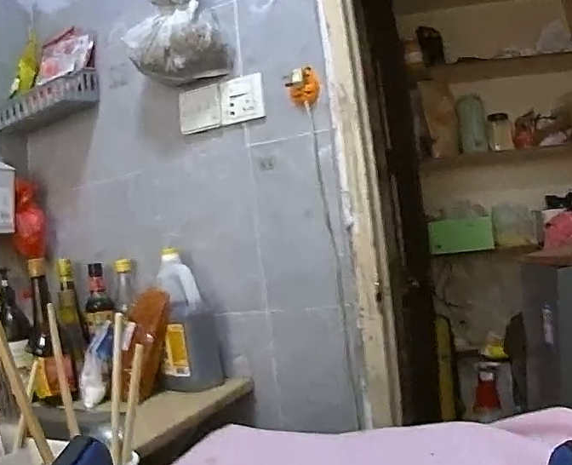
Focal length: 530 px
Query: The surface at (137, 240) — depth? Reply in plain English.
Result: Along the camera's viewing axis, the surface at (137, 240) is 1.02m out.
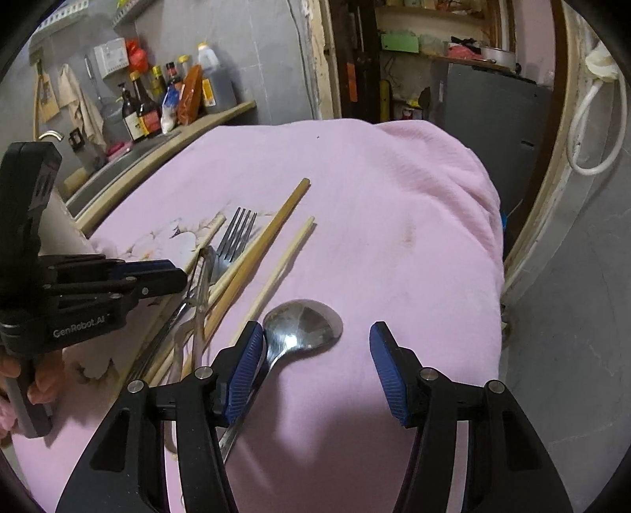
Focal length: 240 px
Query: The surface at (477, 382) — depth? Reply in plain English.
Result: Along the camera's viewing axis, the surface at (477, 382) is 0.09m out.
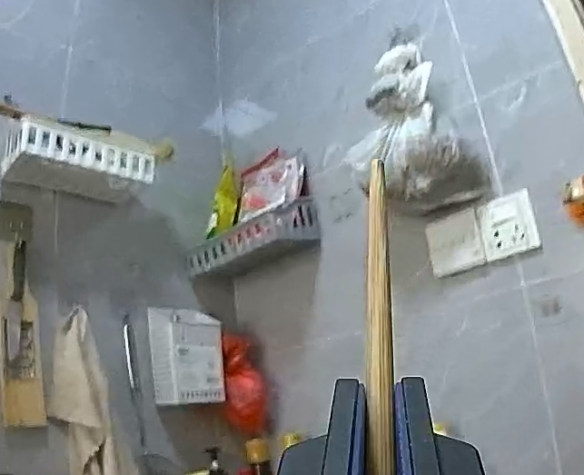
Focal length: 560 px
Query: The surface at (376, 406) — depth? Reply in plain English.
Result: Along the camera's viewing axis, the surface at (376, 406) is 0.11m out.
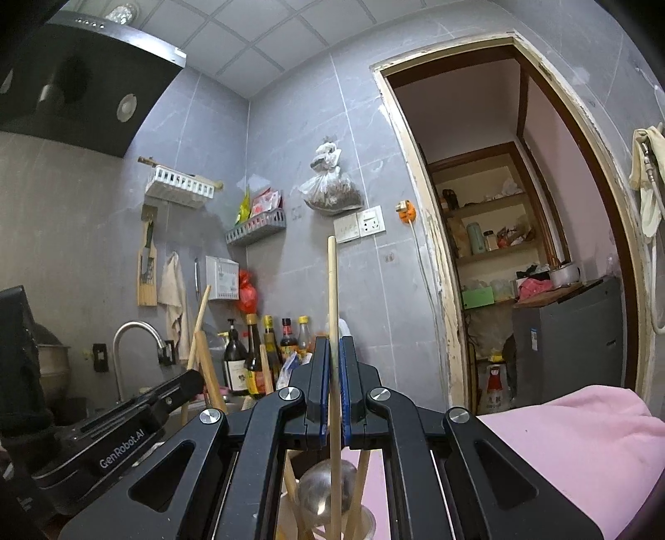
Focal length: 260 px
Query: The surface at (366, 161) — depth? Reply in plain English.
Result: Along the camera's viewing axis, the surface at (366, 161) is 0.81m out.
